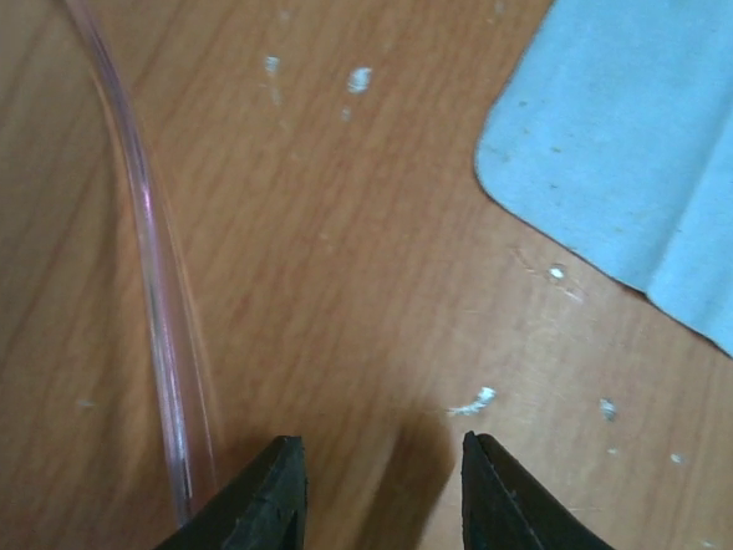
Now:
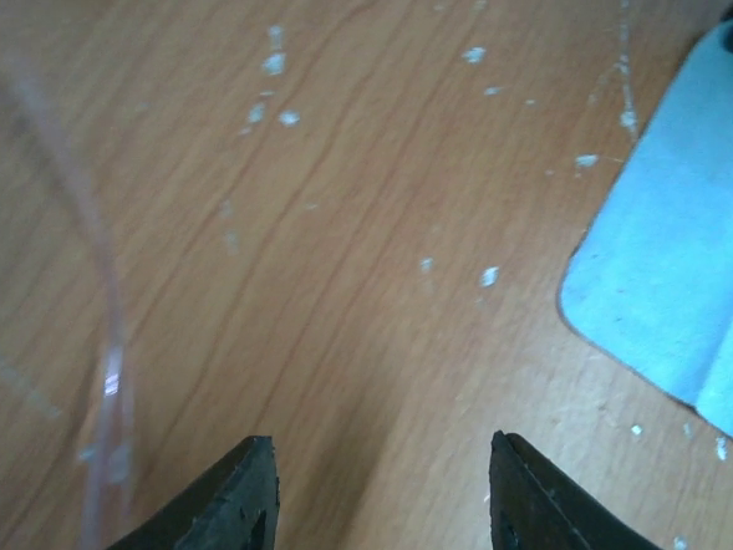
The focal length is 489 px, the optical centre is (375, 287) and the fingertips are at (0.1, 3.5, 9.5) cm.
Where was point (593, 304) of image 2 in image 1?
[520, 167]
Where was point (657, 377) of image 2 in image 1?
[601, 259]
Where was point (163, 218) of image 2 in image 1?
out of view
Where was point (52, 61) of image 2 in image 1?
out of view
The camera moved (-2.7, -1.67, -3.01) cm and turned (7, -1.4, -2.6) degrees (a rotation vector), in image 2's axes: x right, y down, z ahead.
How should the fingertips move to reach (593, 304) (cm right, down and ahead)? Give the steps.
Same point in image 1: (520, 167)
Lens distortion: small
Corrected for the turn = (520, 167) rotated by (-7, 1.4, 2.6) degrees = (534, 235)
Disparity in y = 235 - 304 = -69 px
Pixels from centre = 235 - 287 = -52 px
Depth = (focal length × move down - pixels from centre × move ahead) / disparity = (489 × (-1.67) - (-52) × (-3.01)) / (-69) = (-816.63 - 156.52) / (-69) = -973.15 / (-69) = 14.1 cm
Right of the camera = (x - centre x) × depth / focal length = (593 - 375) × 14.1 / 489 = 6.3 cm
Down from the camera = (y - centre y) × depth / focal length = (304 - 287) × 14.1 / 489 = 0.5 cm
From the fingertips = (right, down, depth) - fingertips = (6.3, 0.5, 14.1) - (0.1, 3.5, 9.5) = (6.2, -3.0, 4.6) cm
Between the fingers? no
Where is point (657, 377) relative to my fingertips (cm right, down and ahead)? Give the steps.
Same point in image 1: (601, 259)
Lens distortion: small
Corrected for the turn = (601, 259) rotated by (-7, 1.4, 2.6) degrees = (616, 330)
Disparity in y = 330 - 377 = -47 px
Pixels from centre = 330 - 287 = 43 px
Depth = (focal length × move down - pixels from centre × move ahead) / disparity = (489 × (-1.67) - 43 × (-3.01)) / (-47) = (-816.63 - (-129.43)) / (-47) = -687.2 / (-47) = 14.6 cm
Right of the camera = (x - centre x) × depth / focal length = (657 - 375) × 14.6 / 489 = 8.4 cm
Down from the camera = (y - centre y) × depth / focal length = (377 - 287) × 14.6 / 489 = 2.7 cm
From the fingertips = (right, down, depth) - fingertips = (8.4, 2.7, 14.6) - (0.1, 3.5, 9.5) = (8.3, -0.8, 5.1) cm
Between the fingers? no
